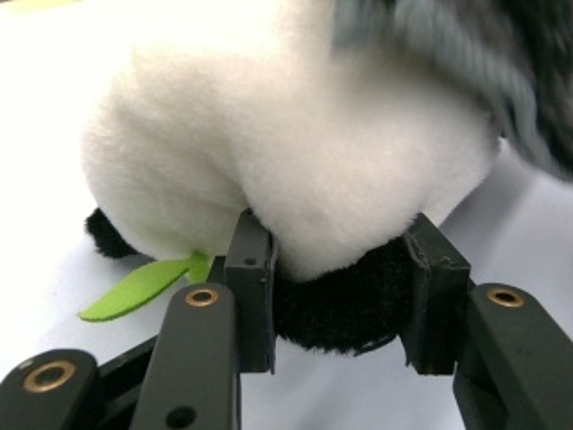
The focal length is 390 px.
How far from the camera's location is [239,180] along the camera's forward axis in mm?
92

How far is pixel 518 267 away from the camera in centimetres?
18.8

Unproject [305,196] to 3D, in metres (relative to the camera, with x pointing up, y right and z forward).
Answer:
(0.004, 0.004, 0.085)

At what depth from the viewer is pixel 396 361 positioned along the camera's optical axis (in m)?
0.151

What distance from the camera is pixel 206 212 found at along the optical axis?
0.332ft

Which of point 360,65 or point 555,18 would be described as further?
point 555,18

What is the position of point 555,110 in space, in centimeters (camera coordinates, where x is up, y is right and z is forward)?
(3.3, 8.4, 11.9)

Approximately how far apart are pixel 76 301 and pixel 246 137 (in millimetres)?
110

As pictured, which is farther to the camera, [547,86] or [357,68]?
[547,86]

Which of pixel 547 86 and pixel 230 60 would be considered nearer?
pixel 230 60

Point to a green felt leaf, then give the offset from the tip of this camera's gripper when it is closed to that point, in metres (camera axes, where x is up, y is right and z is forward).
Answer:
(140,287), offset (-0.016, -0.057, 0.007)

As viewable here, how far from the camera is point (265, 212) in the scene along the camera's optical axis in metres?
0.088

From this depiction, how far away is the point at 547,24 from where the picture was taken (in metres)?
0.110

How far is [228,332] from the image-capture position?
61 millimetres

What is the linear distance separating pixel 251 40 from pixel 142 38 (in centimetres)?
2.3

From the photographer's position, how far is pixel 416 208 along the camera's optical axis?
0.091 metres

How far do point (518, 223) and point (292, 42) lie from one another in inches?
7.08

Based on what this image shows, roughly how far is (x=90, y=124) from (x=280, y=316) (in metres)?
0.065

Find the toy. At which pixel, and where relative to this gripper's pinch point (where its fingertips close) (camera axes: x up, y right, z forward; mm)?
[337,305], offset (-14, -1, -25)
